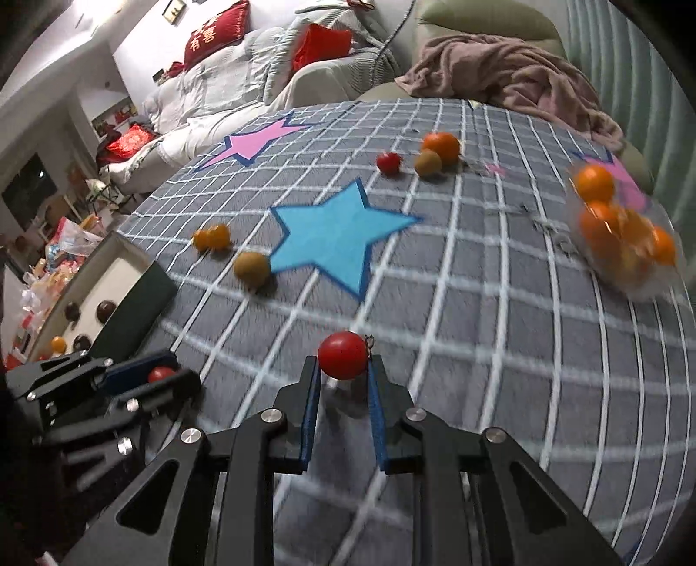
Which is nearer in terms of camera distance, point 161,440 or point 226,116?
point 161,440

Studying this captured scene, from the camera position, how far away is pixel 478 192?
0.637 ft

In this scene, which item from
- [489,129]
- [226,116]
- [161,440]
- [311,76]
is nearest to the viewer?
[161,440]

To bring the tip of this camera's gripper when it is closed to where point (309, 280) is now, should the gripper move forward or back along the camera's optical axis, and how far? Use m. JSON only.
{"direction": "forward", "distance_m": 0.042}

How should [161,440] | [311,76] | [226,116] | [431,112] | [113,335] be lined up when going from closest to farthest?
[161,440]
[113,335]
[431,112]
[311,76]
[226,116]

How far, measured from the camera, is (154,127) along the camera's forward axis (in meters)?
1.746

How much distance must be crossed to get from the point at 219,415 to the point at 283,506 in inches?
2.42

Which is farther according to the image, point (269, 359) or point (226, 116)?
point (226, 116)

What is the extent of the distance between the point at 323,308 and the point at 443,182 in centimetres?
15.7

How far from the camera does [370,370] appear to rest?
10.4 centimetres

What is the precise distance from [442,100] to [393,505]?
53.8 centimetres

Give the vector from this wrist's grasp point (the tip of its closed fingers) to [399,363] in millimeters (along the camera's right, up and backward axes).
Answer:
(27, 4, 1)

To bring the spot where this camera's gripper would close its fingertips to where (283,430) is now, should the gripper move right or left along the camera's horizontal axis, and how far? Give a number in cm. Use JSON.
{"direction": "left", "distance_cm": 1.8}

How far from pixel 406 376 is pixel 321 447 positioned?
0.174ft

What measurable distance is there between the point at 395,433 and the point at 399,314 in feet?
0.271

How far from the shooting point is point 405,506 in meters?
0.087

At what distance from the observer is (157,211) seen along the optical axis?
0.320 meters

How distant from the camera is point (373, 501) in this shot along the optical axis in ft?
0.300

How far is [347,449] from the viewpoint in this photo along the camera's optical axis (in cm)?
10.9

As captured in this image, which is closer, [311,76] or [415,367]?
[415,367]

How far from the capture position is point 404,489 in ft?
0.303

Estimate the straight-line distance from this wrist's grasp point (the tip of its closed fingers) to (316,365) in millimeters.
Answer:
25

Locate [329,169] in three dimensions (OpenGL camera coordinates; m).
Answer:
(-0.012, 0.135, -0.259)

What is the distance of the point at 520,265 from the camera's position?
0.476 ft

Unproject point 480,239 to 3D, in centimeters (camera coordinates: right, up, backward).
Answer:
(9.6, 4.0, -16.4)

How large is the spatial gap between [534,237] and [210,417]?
0.245 metres

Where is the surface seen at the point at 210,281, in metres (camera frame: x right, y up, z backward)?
(-0.103, 0.012, -0.193)
